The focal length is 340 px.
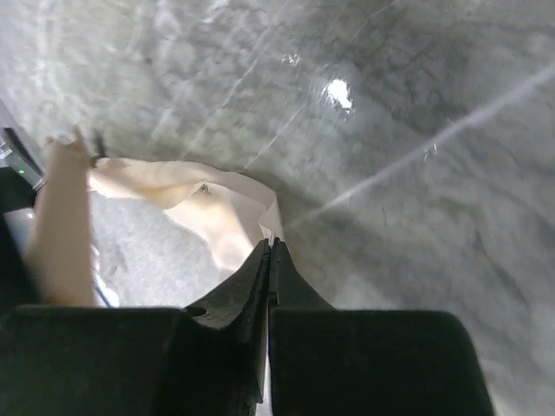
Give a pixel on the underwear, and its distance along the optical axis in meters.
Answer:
(217, 216), 0.205 meters

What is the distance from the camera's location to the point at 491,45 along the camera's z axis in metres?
0.098

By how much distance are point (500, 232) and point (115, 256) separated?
357 millimetres

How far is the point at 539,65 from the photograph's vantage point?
0.092 m

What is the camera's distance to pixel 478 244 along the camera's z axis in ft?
0.381

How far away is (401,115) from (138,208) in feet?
0.777

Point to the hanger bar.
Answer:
[61, 225]

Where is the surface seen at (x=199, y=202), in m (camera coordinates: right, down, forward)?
(-0.053, -0.002, 0.213)

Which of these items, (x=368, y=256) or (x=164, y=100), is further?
(x=164, y=100)

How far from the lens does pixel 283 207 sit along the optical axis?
17.3 cm

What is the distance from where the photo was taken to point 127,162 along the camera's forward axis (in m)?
0.268

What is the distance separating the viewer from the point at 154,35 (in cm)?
20.4

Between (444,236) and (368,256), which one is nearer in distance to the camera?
(444,236)

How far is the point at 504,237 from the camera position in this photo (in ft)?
0.361

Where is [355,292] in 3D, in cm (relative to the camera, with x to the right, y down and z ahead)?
(3.3, 4.0, 15.8)

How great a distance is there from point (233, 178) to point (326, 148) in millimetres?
64

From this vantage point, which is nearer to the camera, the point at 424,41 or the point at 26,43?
the point at 424,41

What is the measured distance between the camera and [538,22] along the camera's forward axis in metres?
0.090

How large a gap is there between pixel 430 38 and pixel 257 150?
93 millimetres
